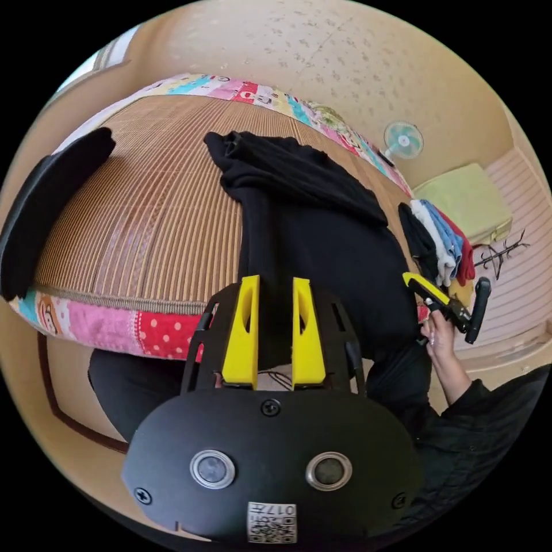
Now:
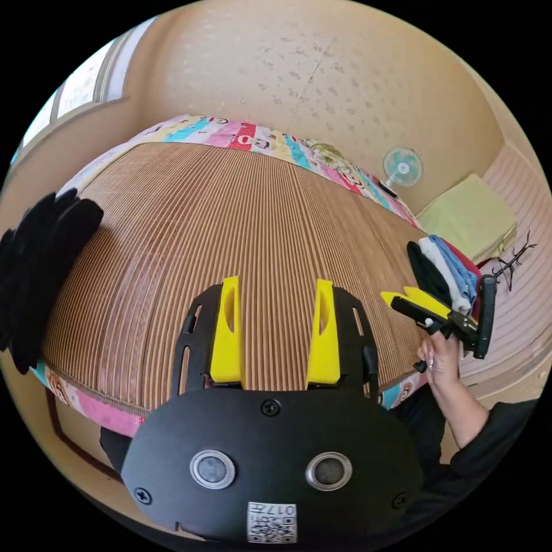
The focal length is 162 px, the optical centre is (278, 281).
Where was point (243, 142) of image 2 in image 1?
[246, 97]
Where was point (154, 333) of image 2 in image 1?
[164, 233]
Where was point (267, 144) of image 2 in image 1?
[269, 101]
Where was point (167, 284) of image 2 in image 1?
[178, 195]
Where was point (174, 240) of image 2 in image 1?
[185, 164]
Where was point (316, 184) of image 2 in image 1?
[316, 139]
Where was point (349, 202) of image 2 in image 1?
[346, 159]
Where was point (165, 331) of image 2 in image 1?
[175, 231]
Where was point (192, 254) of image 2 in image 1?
[203, 174]
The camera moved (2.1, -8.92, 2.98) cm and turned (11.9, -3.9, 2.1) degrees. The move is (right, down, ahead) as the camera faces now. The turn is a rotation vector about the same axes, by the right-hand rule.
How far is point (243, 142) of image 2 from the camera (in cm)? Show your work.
Same point in image 1: (246, 97)
Lens distortion: too large to triangulate
Depth by eye: about 63.3 cm
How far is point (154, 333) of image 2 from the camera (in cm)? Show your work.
Same point in image 1: (164, 233)
Lens distortion: too large to triangulate
Depth by eye: about 17.6 cm
